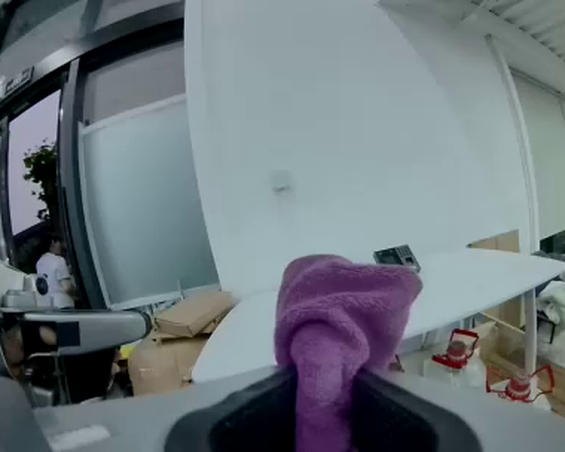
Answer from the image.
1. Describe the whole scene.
A dark gripper holds a purple cloth in front of a white surface with a curved edge, beside a plain white wall. Cardboard boxes and a frosted glass panel are on the left, along with a person in a white top near a dark-framed opening. A small dark device sits on the white surface, and clear containers with red caps are at the right.
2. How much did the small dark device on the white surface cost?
Can't tell from the photo.
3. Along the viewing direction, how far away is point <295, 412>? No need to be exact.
3 inches
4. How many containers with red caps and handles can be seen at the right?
Two
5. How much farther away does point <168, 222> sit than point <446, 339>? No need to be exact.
28 inches
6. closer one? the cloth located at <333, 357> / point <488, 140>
the cloth located at <333, 357>
